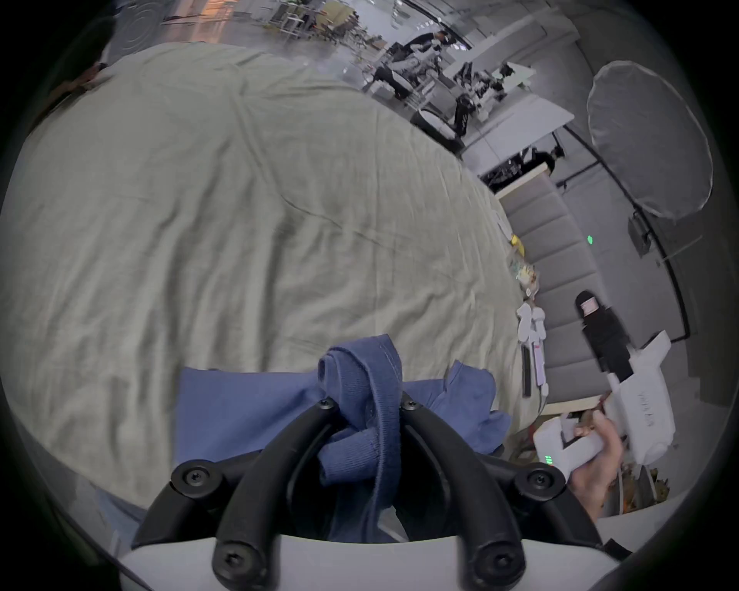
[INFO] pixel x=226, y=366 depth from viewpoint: 16.1 cm.
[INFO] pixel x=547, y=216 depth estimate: 79.4 cm.
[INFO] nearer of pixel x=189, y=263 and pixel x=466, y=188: Pixel x=189, y=263.
